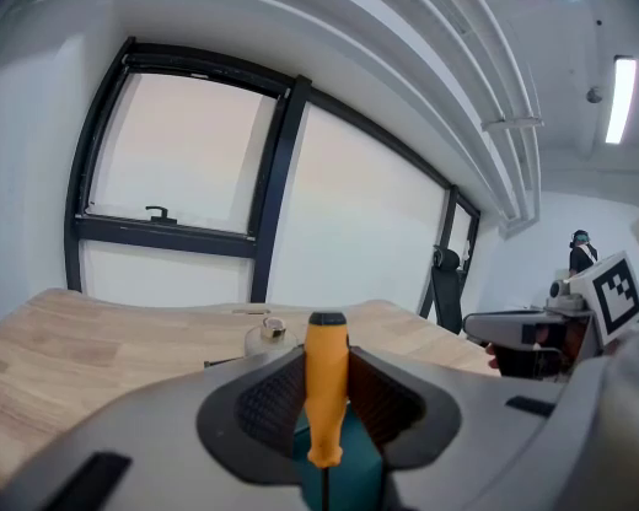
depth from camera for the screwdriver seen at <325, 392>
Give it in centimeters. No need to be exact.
approximately 9 cm
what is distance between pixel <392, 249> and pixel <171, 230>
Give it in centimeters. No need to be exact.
approximately 131 cm
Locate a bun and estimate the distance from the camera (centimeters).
not in this picture
